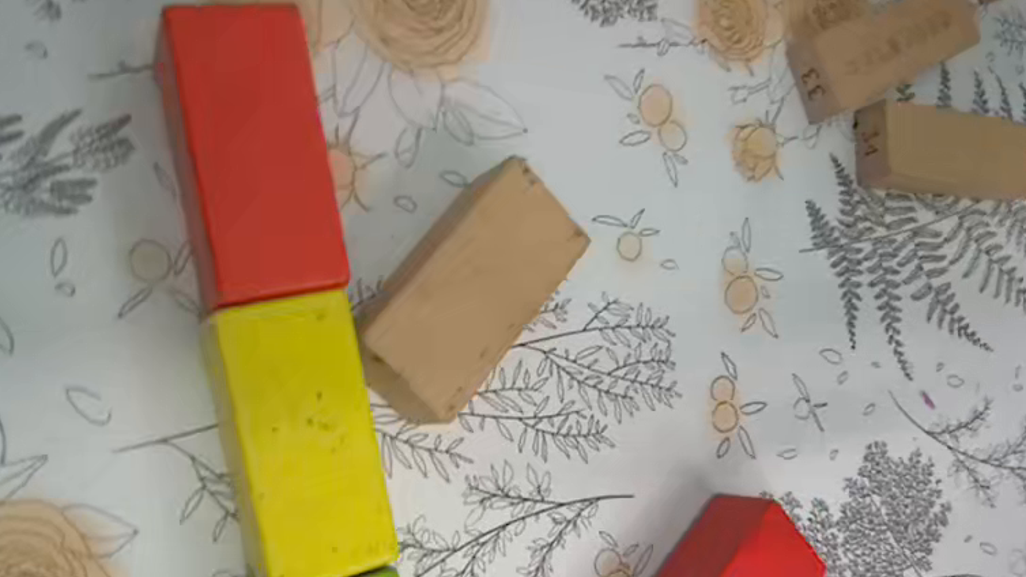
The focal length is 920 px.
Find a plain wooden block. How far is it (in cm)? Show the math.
Position in the image: (470, 287)
Endpoints: (380, 393), (555, 197)
Apparent size = sqrt((555 - 380)^2 + (393 - 197)^2) = 263 px
True size: about 6.3 cm
Distance from the camera = focal length * true size / apparent size = 920 * 6.3 / 263 = 22.0 cm
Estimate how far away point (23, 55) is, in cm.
20.5
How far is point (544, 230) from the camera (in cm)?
22.8
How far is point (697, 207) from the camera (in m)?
0.285
